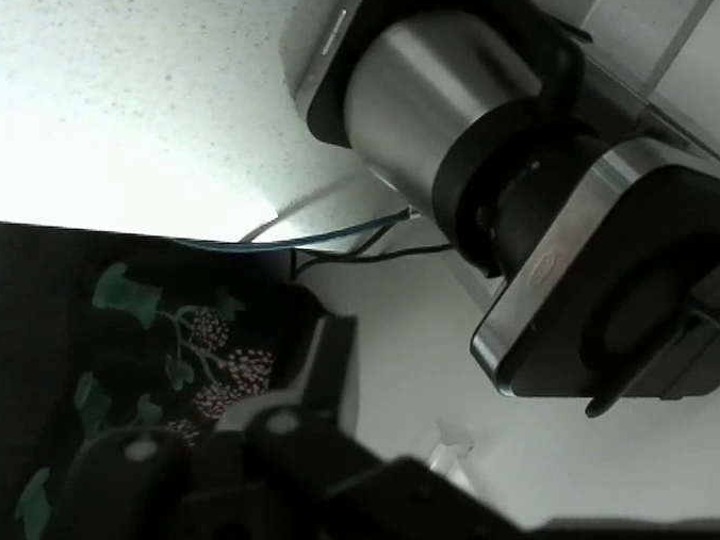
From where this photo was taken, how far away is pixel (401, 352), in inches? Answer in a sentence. Seen from the camera, pixel (401, 352) lies at a depth of 38.1 in.
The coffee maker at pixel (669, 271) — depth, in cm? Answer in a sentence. The coffee maker at pixel (669, 271) is at a depth of 44.5 cm.
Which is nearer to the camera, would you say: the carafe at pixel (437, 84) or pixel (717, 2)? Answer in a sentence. Comparing how far the carafe at pixel (437, 84) and pixel (717, 2) are from the camera, the nearer is the carafe at pixel (437, 84).
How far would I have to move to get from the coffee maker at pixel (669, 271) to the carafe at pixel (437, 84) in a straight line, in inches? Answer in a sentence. The distance of the coffee maker at pixel (669, 271) from the carafe at pixel (437, 84) is about 8.6 in.
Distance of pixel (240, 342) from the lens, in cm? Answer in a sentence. The camera sees pixel (240, 342) at a depth of 107.6 cm.
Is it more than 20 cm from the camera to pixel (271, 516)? No.
